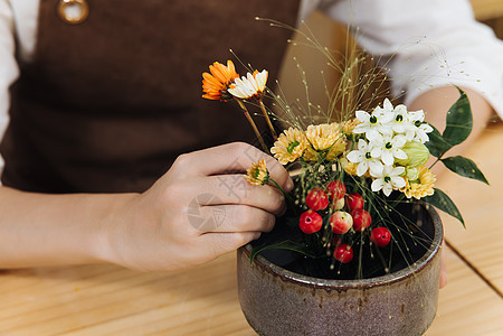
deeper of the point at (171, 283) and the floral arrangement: the point at (171, 283)
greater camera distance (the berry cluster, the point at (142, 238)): the point at (142, 238)
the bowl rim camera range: 20.7 in
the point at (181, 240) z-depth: 24.3 in
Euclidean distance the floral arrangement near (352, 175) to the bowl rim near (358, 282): 2.9 in
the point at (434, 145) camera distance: 22.5 in
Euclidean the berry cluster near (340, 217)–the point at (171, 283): 8.9 in
